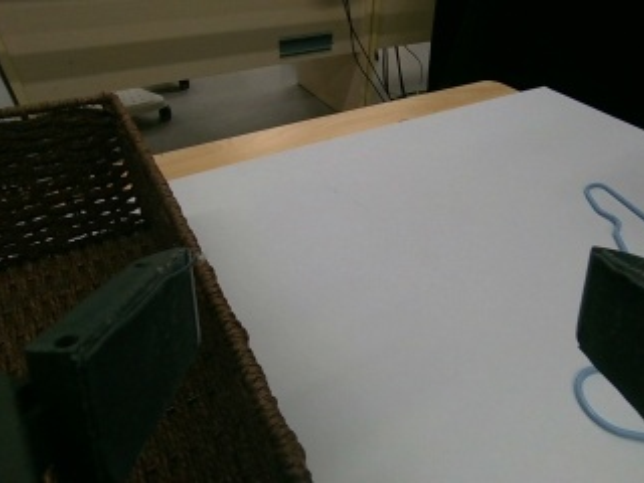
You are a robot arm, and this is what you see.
Using depth, how far is the basket at (x=37, y=202) from the point at (x=248, y=31), in cm? Return JSON.
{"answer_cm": 126}
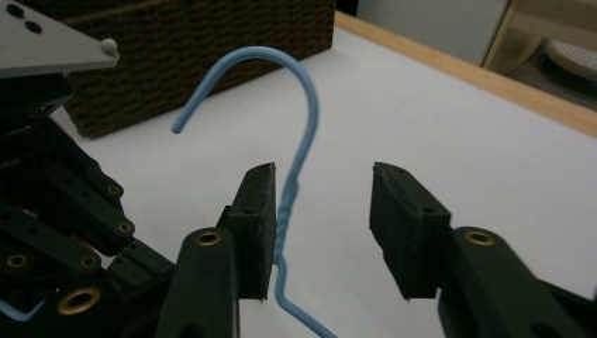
Using depth, how far is the point at (x=40, y=65) from the point at (x=365, y=192), in cm? Return JSON.
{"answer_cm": 24}
